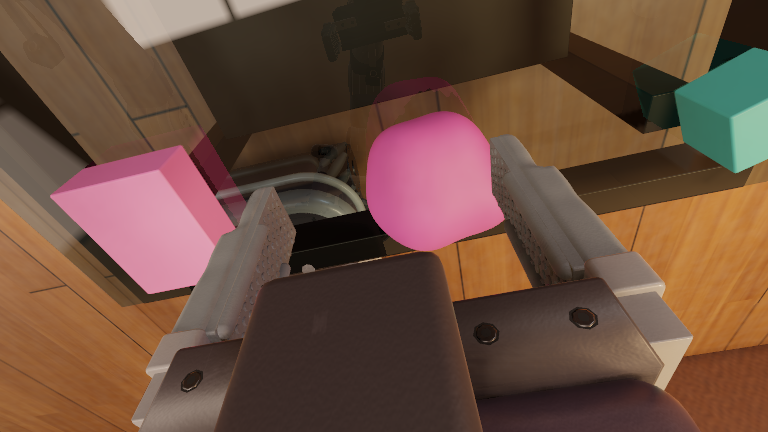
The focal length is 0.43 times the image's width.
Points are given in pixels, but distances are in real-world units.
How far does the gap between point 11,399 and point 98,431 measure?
39.4cm

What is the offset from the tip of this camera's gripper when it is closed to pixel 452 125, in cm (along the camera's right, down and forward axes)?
(4.9, -5.2, 9.2)

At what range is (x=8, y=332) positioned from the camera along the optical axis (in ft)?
3.87

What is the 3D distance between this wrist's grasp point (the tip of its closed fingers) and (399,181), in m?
0.10

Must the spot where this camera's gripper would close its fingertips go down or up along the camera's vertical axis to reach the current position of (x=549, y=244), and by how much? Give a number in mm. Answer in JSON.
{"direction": "down", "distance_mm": 20}

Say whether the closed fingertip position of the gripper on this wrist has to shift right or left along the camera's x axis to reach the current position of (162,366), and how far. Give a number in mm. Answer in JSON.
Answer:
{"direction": "left", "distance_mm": 56}

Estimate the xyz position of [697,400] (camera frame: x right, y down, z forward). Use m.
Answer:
(1.214, 0.714, 1.349)

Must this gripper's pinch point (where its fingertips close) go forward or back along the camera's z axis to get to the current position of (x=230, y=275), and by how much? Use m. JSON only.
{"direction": "back", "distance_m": 0.045}

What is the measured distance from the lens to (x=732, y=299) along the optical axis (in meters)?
1.24

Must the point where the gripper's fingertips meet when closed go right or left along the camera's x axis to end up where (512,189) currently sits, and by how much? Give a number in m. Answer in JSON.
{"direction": "right", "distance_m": 0.043}

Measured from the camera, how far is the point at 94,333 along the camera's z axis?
120.3 cm

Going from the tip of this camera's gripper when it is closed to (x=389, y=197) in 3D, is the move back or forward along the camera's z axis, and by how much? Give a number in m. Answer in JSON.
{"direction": "forward", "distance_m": 0.107}

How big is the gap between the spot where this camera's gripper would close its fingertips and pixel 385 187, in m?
0.11

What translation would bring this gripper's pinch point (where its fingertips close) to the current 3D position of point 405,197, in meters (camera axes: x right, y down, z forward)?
(0.015, -0.001, 0.098)

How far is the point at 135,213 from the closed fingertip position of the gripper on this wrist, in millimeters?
257

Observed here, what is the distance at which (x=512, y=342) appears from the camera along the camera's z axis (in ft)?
0.21

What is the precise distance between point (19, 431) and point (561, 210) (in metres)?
2.55

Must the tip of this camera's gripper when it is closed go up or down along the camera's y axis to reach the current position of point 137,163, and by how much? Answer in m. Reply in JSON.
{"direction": "up", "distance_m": 0.032}

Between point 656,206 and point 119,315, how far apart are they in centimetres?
167.5

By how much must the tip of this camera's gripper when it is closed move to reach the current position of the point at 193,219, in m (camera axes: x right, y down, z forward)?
(-0.168, 0.015, 0.149)
